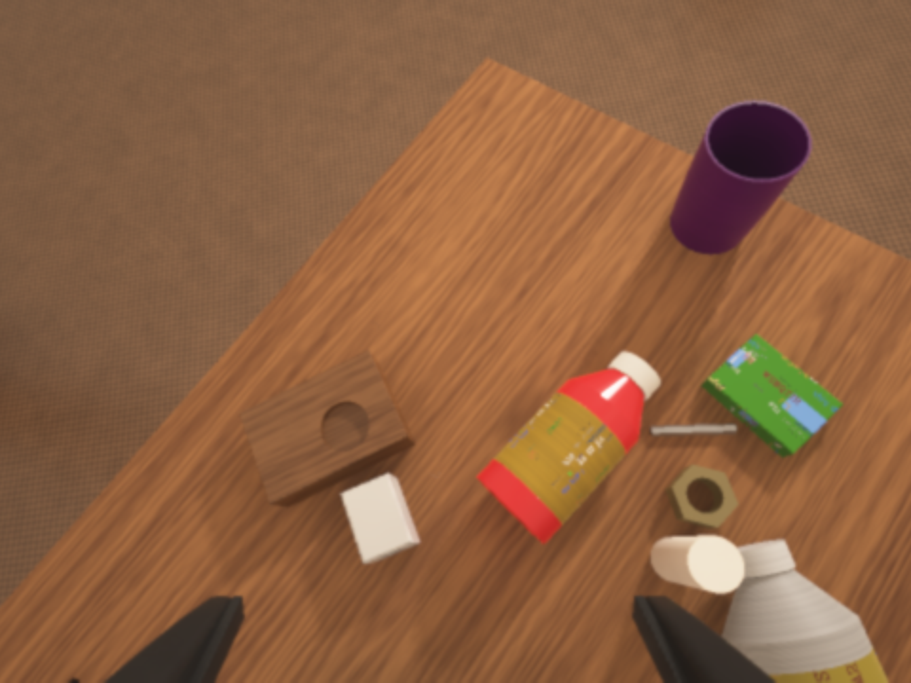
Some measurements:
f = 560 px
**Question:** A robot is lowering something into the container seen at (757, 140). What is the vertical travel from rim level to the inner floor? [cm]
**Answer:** 8.6

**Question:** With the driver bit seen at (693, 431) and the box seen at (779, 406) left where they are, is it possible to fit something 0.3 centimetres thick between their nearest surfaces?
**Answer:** yep

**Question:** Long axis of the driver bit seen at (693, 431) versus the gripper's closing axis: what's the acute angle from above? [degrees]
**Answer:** 0

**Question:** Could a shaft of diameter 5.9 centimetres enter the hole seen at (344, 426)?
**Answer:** nope

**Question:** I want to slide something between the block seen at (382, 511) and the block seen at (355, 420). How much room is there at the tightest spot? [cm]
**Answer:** 1.3

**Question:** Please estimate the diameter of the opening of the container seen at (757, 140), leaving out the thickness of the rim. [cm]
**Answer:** 5.4

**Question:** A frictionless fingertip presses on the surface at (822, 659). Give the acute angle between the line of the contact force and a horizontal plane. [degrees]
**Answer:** 86

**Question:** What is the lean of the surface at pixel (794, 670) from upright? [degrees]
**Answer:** 62

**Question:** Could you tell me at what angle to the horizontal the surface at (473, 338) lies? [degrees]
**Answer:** 0

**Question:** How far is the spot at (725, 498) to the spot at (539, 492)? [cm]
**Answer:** 11.4

